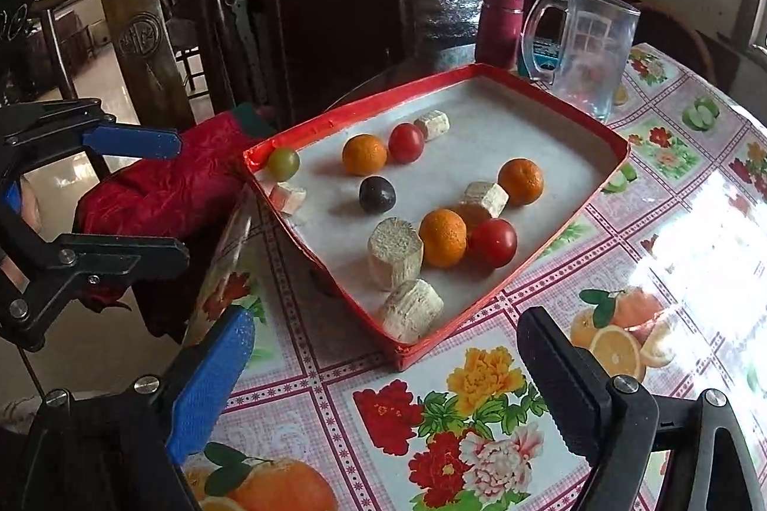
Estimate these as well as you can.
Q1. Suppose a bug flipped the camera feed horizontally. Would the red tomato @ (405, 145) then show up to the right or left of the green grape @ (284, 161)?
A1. Left.

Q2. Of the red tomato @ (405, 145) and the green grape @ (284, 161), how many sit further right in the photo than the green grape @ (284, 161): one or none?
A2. One.

